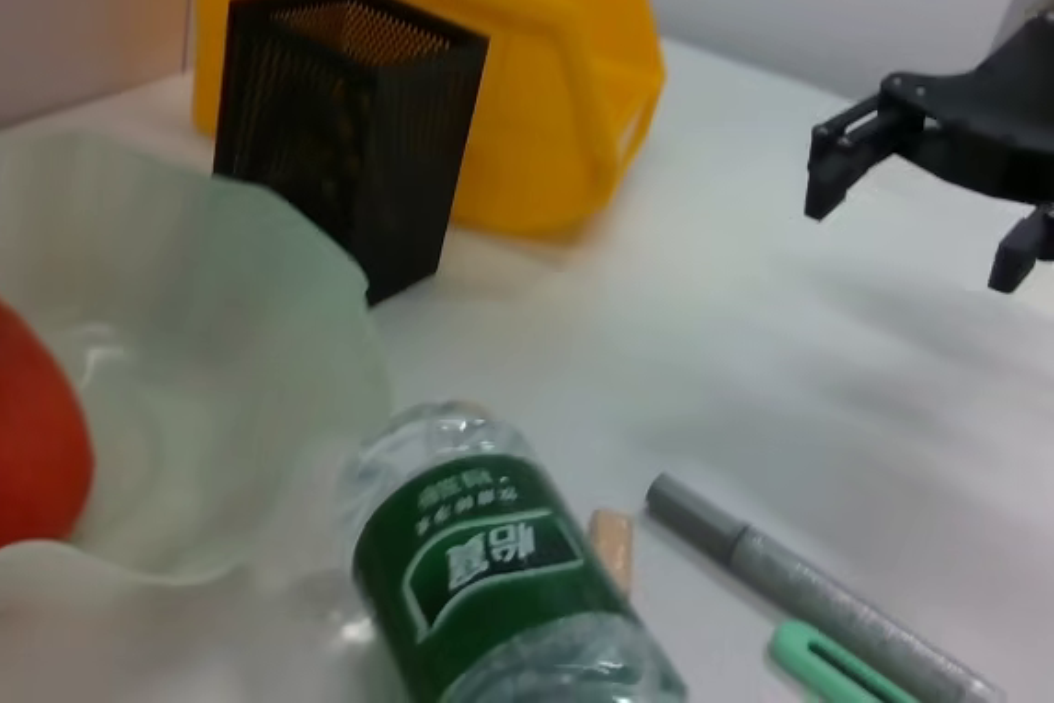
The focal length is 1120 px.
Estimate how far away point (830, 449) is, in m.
0.43
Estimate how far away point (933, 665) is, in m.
0.32
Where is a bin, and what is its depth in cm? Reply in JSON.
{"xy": [484, 24], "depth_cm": 48.0}
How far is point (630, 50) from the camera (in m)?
0.60
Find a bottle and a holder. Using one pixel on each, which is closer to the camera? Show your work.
Bottle: at (495, 575), depth ≈ 25.3 cm
Holder: at (352, 133), depth ≈ 39.7 cm
Comparison: 25.3 < 39.7
Answer: bottle
